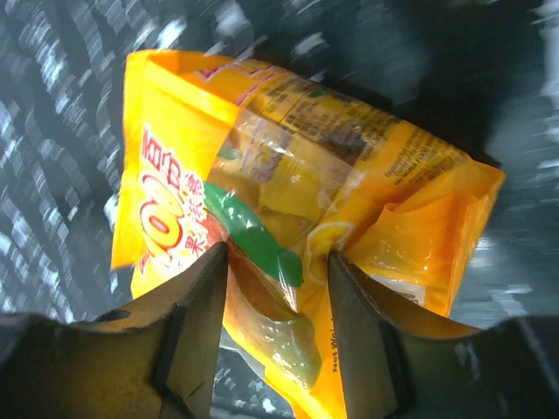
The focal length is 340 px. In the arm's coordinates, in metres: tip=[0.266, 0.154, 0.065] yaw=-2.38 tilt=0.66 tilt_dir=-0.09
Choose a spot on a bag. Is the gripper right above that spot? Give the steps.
Bag: at (251, 157)
Where the gripper would land: (279, 257)
Offset right in the image ≈ -0.007 m
Offset up in the image ≈ 0.046 m
Image right, in the arm's axes = (cos(yaw), sin(yaw)) = (cos(-2.38), sin(-2.38)) = (-0.724, -0.690)
Image up, in the arm's axes = (-sin(yaw), cos(yaw)) = (0.690, -0.724)
Move = offset right × image right + offset up × image up = -0.007 × (-0.724, -0.690) + 0.046 × (0.690, -0.724) = (0.037, -0.028) m
New position = tip + move = (0.266, 0.154) + (0.037, -0.028) = (0.303, 0.126) m
Distance to move = √(0.037² + (-0.028)²) = 0.046 m
Lined up (within 0.02 m)? 0.046 ≥ 0.02, so no
